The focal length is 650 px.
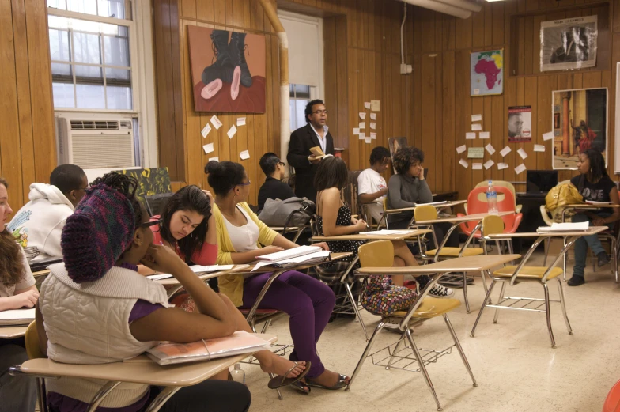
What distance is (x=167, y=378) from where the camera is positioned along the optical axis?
5.71 feet

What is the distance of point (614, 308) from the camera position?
17.7 ft

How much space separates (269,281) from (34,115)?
2.66m

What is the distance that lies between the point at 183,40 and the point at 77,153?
147cm

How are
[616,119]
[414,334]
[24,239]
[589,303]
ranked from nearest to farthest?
[24,239]
[414,334]
[589,303]
[616,119]

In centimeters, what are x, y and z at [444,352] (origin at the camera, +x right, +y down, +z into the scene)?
(80, 87, 388)

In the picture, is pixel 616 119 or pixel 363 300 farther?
pixel 616 119

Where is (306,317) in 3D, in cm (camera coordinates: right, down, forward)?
(-2, 60, 350)

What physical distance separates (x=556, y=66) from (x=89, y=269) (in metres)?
7.83

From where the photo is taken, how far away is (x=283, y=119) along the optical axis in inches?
285

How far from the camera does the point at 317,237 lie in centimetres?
459

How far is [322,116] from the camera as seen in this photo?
23.6 ft

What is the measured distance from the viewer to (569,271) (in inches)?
272

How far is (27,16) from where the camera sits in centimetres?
482

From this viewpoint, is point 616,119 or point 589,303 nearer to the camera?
point 589,303

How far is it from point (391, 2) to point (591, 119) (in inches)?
123

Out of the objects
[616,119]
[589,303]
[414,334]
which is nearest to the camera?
[414,334]

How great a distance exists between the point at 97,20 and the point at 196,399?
15.2 ft

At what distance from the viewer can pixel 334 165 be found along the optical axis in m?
4.71

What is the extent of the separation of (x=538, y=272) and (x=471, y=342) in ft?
2.25

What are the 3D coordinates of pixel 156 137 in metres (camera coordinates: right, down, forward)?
(-1.51, -0.67, 6.43)

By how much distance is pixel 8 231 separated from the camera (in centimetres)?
282

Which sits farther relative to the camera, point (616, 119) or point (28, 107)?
point (616, 119)
